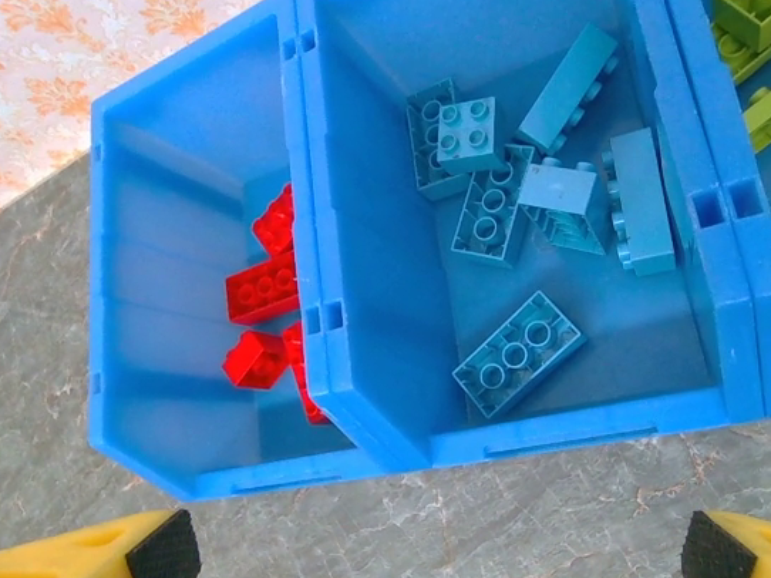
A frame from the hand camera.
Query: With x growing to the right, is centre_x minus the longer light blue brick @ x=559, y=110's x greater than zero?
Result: no
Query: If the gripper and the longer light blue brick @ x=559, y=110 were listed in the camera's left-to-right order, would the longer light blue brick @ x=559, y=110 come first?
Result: no
